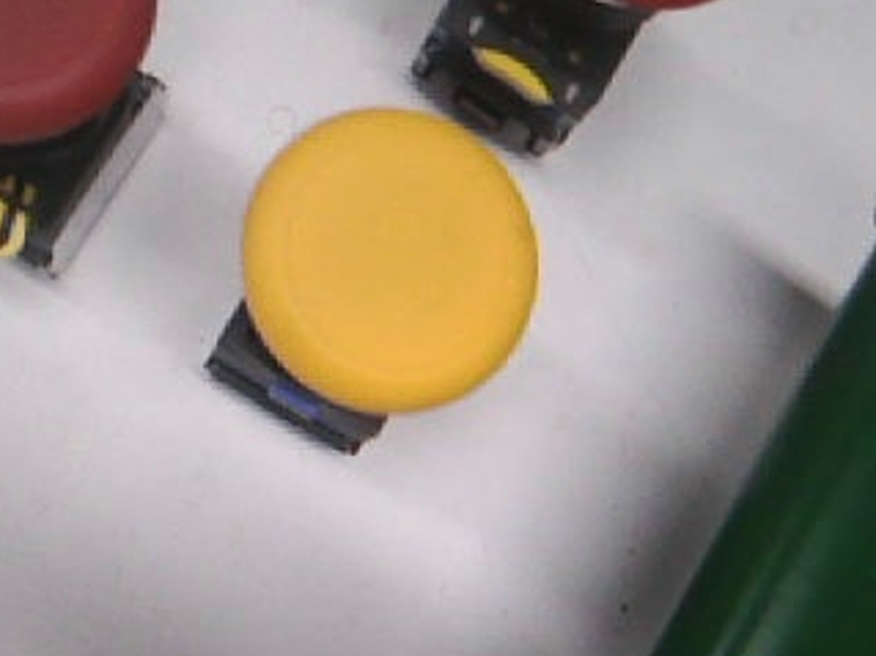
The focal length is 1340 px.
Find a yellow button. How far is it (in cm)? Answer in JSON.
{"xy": [388, 229], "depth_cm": 17.0}
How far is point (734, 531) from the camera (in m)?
0.193
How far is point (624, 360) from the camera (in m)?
0.255
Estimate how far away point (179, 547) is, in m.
0.237
